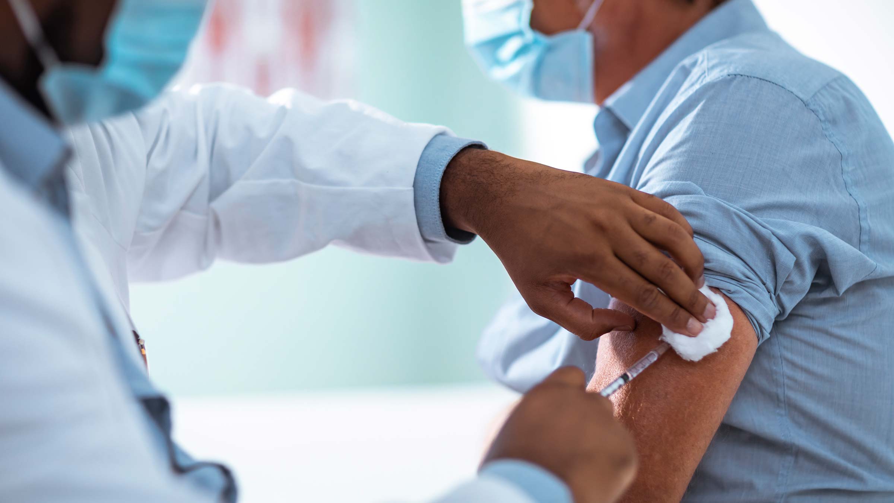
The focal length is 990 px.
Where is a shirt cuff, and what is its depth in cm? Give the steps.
Location: (433, 188)
Edges: (434, 241), (441, 133)
Size in pixels = √((441 - 434)² + (241 - 133)²) = 108 px
Real size ≈ 9.1 cm
Distance from the camera = focal length · real size / size in pixels = 990 · 9.1 / 108 = 83.4 cm
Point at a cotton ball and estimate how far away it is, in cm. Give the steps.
Location: (707, 333)
Edges: (679, 354), (729, 308)
Size in pixels = √((729 - 679)² + (354 - 308)²) = 68 px
Real size ≈ 4.7 cm
Distance from the camera = focal length · real size / size in pixels = 990 · 4.7 / 68 = 68.4 cm
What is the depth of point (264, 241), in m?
0.908
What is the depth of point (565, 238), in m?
0.698
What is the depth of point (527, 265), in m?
0.727
